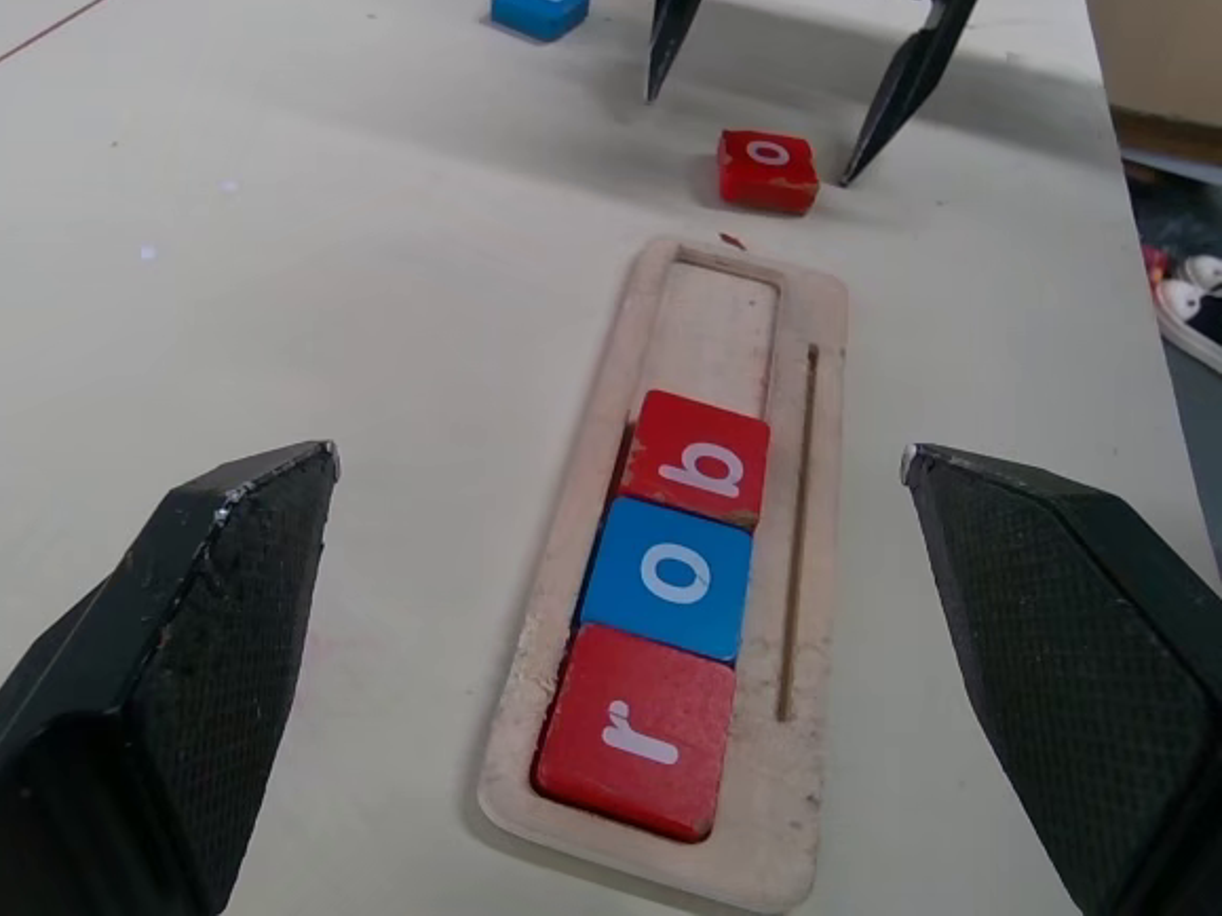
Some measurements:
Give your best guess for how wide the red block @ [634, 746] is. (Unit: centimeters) approx. 2.9 centimeters
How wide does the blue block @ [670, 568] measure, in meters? approx. 0.029 meters
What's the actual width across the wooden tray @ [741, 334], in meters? approx. 0.057 meters
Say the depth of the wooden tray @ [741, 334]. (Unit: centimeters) approx. 21.3 centimeters
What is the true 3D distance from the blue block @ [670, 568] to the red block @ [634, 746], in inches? approx. 1.4 inches
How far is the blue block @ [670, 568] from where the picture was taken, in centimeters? approx. 16.0 centimeters
